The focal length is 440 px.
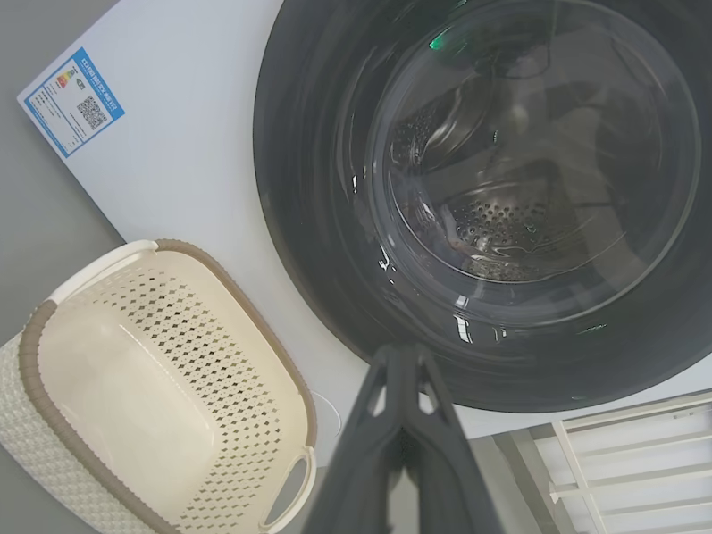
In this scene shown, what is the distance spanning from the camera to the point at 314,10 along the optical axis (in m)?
0.33

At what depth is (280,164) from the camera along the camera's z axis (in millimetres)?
401

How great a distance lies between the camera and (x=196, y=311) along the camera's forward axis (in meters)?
0.51

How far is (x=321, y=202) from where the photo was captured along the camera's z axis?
413 millimetres

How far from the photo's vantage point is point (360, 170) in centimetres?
41.4

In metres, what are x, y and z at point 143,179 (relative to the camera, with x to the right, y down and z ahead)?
(-0.220, -0.090, 0.487)

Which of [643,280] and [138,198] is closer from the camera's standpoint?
[643,280]

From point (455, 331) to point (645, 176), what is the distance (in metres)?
0.23

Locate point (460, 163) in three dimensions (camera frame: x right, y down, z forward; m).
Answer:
(0.099, -0.097, 0.406)

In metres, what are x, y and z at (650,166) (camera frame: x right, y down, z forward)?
(0.253, -0.087, 0.345)

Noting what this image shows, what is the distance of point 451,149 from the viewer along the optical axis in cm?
40.2

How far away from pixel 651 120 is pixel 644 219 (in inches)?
3.39

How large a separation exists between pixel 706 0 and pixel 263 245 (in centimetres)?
43.0

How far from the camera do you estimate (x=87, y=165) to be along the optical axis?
1.631 ft

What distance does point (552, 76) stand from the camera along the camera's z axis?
0.35 metres

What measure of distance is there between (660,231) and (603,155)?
8.7 centimetres

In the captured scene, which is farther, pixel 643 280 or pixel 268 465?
pixel 268 465

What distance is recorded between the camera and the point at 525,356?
431 mm

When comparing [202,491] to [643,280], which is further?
[202,491]

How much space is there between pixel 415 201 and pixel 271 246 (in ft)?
0.54

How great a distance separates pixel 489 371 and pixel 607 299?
139 mm
